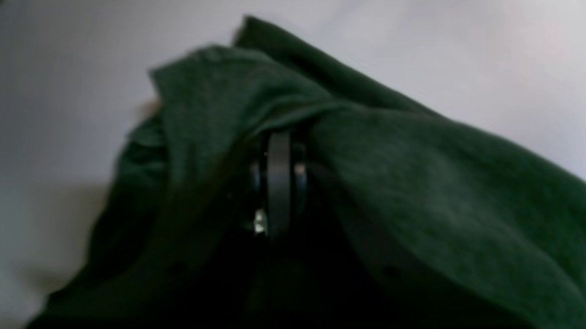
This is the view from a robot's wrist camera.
(1) Could you figure out which of pixel (x=35, y=206) and pixel (x=373, y=24) is farther away? Answer in a sentence.
Solution: Of the two, pixel (x=35, y=206) and pixel (x=373, y=24), the farther is pixel (x=35, y=206).
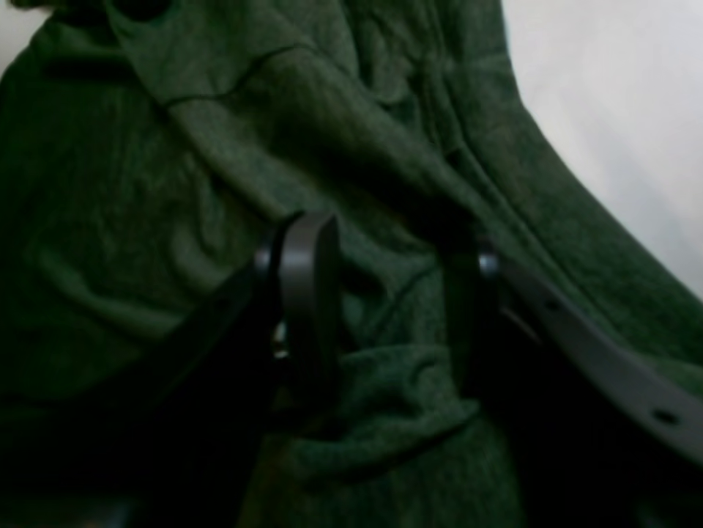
(2) Could you figure out which of pixel (x=702, y=468) and pixel (x=236, y=303) is farther away? Answer in a sentence.
Solution: Of the two, pixel (x=702, y=468) and pixel (x=236, y=303), the farther is pixel (x=236, y=303).
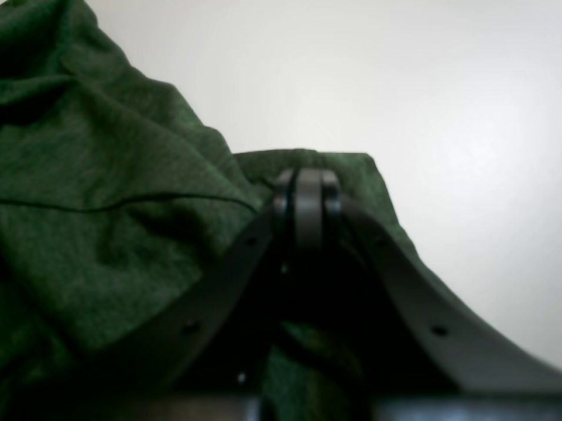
(3) Could you figure out which of pixel (x=156, y=376) and pixel (x=404, y=199) is farther away? Answer in a sentence.
Solution: Of the two, pixel (x=156, y=376) and pixel (x=404, y=199), the farther is pixel (x=404, y=199).
